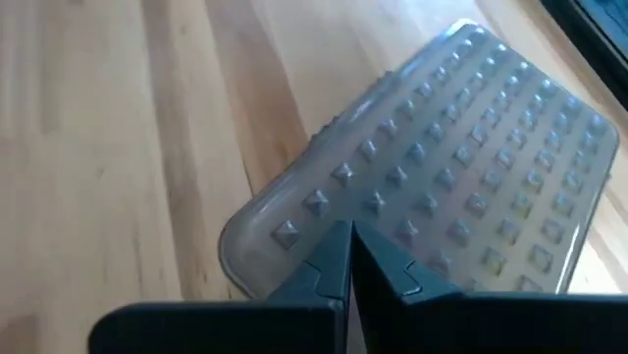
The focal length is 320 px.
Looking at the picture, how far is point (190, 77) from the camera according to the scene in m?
0.221

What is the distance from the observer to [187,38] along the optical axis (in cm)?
23.5

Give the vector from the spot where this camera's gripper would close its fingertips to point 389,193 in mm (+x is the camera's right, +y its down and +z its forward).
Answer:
(17, -13, 12)

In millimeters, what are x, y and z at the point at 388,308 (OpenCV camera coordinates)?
(14, 26, 63)

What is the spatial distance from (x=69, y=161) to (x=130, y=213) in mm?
48

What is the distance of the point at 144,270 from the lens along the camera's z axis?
164 millimetres

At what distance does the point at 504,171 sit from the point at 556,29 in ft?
1.061

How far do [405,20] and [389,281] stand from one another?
0.987 ft

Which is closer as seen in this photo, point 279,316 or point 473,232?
point 279,316

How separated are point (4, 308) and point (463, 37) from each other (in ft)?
0.866

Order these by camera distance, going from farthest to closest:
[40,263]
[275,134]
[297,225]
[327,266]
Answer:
1. [275,134]
2. [40,263]
3. [297,225]
4. [327,266]

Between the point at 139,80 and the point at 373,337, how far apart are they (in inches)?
8.50

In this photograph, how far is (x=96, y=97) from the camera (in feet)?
0.652

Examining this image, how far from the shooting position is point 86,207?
6.70 inches

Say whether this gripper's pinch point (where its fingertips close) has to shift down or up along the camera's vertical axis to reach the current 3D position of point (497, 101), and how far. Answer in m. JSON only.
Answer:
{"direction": "up", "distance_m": 0.056}

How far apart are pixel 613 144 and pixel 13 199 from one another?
325 millimetres

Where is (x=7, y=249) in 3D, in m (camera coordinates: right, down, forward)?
(-0.152, 0.035, 0.155)

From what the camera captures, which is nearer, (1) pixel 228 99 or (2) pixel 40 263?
(2) pixel 40 263

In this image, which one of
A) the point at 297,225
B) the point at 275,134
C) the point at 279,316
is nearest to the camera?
the point at 279,316

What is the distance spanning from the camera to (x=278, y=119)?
22.1cm

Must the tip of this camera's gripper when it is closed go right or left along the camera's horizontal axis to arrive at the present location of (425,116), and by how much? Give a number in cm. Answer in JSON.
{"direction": "right", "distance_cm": 3.7}

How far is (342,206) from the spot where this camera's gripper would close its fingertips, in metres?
0.011

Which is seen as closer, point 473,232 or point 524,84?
point 473,232

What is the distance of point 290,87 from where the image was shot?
236 millimetres

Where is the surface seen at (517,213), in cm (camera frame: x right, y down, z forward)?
(8.4, 1.5, 13.3)

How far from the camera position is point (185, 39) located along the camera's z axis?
234 mm

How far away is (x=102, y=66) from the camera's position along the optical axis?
0.687ft
